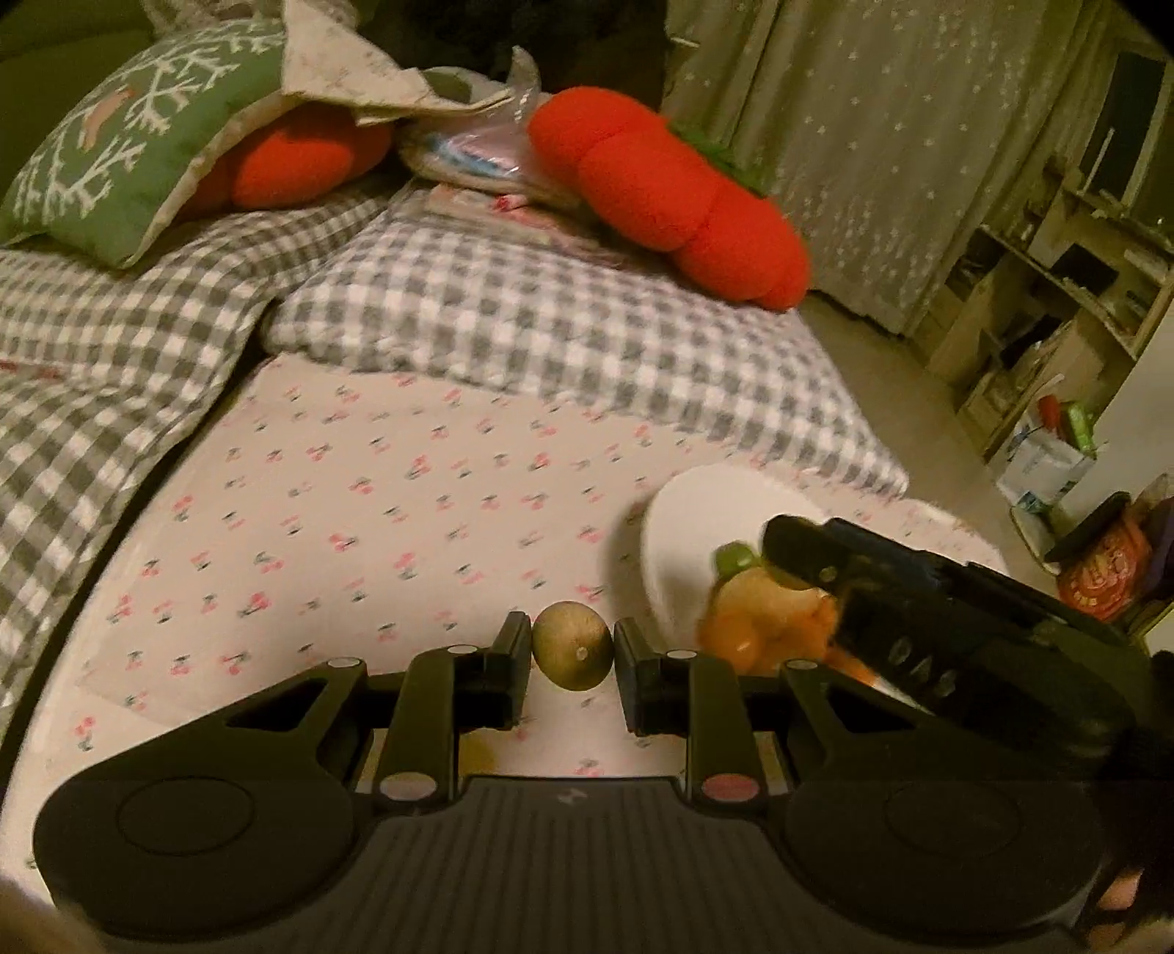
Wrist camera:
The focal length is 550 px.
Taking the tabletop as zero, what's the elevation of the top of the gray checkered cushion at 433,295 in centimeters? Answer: 6.5 centimeters
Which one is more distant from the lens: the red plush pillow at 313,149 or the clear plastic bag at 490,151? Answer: the clear plastic bag
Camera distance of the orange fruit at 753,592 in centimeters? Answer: 28.6 centimeters
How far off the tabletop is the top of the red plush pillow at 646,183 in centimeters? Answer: 20.2 centimeters
